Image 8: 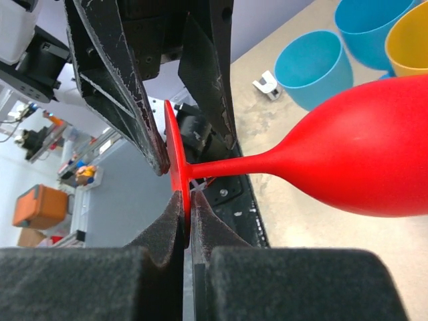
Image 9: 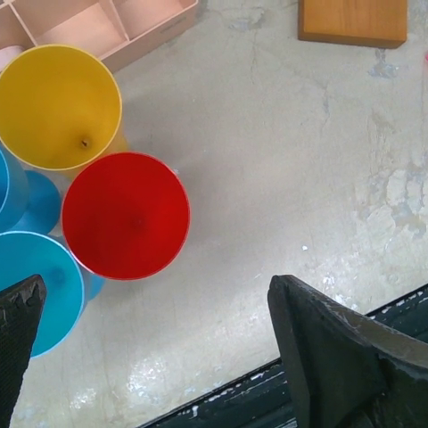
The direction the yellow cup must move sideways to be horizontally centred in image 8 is left.
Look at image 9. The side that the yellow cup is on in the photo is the left.
